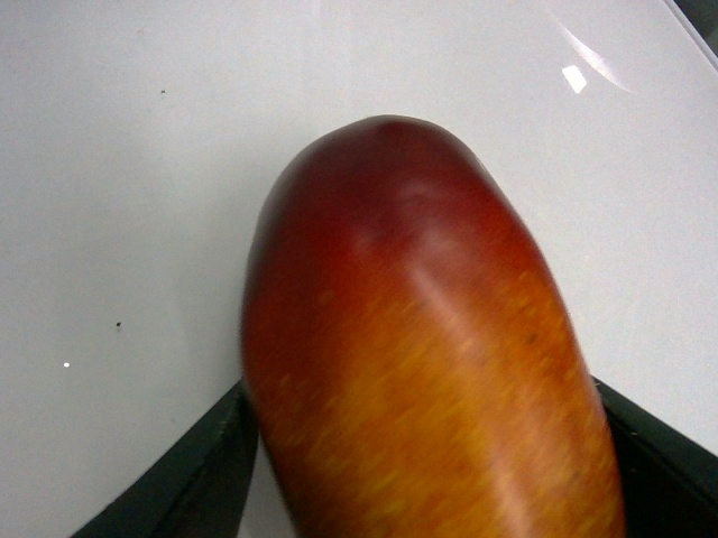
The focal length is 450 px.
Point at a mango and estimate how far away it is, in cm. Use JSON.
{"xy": [415, 359], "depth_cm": 6.2}
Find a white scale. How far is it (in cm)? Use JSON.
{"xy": [125, 169], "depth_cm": 12.0}
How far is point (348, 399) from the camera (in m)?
0.063
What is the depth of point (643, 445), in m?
0.071
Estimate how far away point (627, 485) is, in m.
0.076
